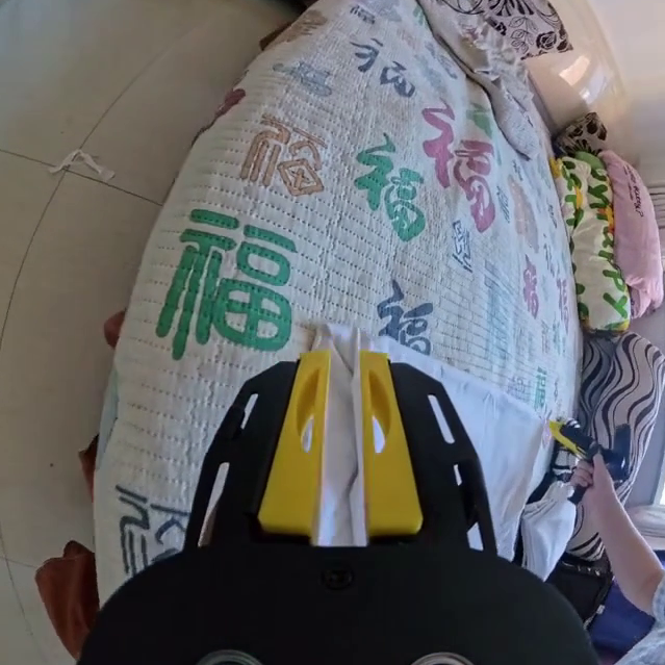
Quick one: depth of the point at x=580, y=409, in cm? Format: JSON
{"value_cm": 105.2}
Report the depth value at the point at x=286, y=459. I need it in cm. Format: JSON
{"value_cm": 7.5}
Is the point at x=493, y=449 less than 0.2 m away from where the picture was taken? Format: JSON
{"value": false}
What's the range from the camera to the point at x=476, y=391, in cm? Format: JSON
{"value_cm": 34.5}
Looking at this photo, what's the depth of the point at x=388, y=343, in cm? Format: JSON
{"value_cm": 25.9}
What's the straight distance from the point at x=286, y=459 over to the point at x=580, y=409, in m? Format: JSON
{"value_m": 1.573}
